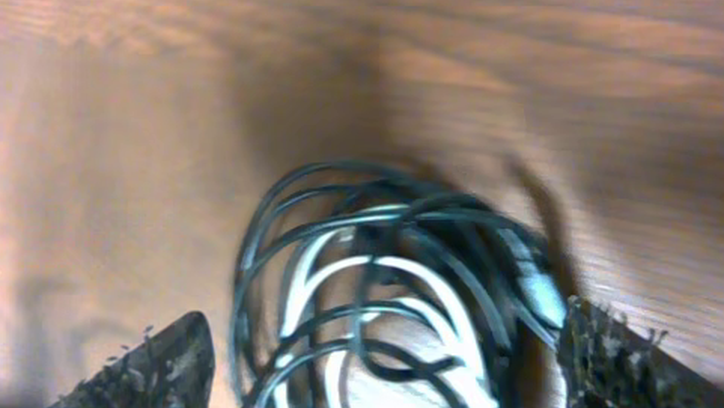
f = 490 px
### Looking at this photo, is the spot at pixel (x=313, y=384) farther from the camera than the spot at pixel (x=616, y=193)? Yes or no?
Yes.

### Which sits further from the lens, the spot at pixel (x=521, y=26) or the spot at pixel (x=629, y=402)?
spot at pixel (x=521, y=26)

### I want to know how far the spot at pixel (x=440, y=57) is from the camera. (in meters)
0.211

